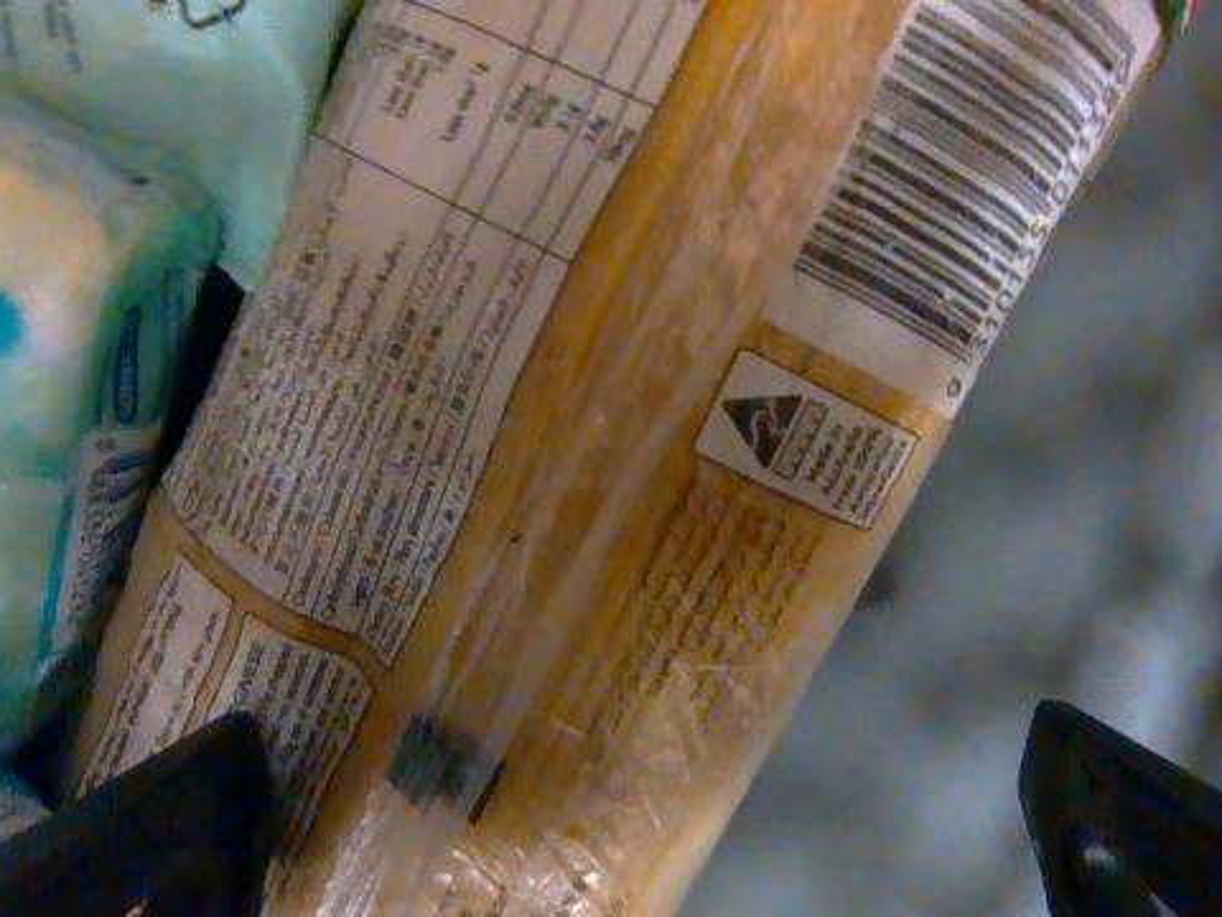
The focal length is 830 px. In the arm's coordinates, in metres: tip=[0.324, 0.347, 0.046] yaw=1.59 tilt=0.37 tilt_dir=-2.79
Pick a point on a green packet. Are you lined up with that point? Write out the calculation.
Green packet: at (24, 245)
Where the gripper would land: (644, 752)
Error right in the picture ~ -0.065 m
Error up in the picture ~ 0.056 m
Picture right, in the arm's axes = (cos(yaw), sin(yaw)) = (cos(1.59), sin(1.59)) = (-0.019, 1.000)
Picture up, in the arm's axes = (-sin(yaw), cos(yaw)) = (-1.000, -0.019)
Move = error right * picture right + error up * picture up = -0.065 * (-0.019, 1.000) + 0.056 * (-1.000, -0.019) = (-0.055, -0.066) m
New position = tip + move = (0.324, 0.347) + (-0.055, -0.066) = (0.269, 0.281) m
Length of the move = sqrt((-0.055)**2 + (-0.066)**2) = 0.086 m
Lined up (within 0.02 m)? 0.086 >= 0.02, so no
